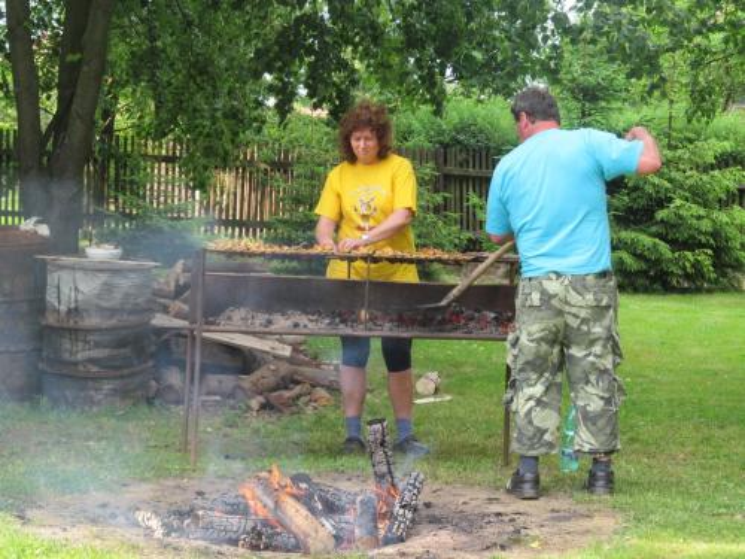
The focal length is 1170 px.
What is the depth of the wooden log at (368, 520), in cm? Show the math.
Edge pixels: (364, 492), (367, 549)
Actual size ≈ 24.7 cm
Size in the image = sqrt((367 - 364)^2 + (549 - 492)^2) = 57 px
Distance = focal length * actual size / size in the image = 1170 * 24.7 / 57 = 507.0 cm
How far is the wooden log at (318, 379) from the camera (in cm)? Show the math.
Edge pixels: (292, 370), (339, 381)
Actual size ≈ 38.9 cm
Size in the image = sqrt((339 - 292)^2 + (381 - 370)^2) = 48 px
Distance = focal length * actual size / size in the image = 1170 * 38.9 / 48 = 948.2 cm
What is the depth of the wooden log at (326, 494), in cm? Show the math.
Edge pixels: (290, 477), (354, 503)
Actual size ≈ 31.4 cm
Size in the image = sqrt((354 - 290)^2 + (503 - 477)^2) = 69 px
Distance = focal length * actual size / size in the image = 1170 * 31.4 / 69 = 532.4 cm
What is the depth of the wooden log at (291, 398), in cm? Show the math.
Edge pixels: (266, 402), (312, 387)
Actual size ≈ 37.1 cm
Size in the image = sqrt((312 - 266)^2 + (402 - 387)^2) = 48 px
Distance = focal length * actual size / size in the image = 1170 * 37.1 / 48 = 904.3 cm
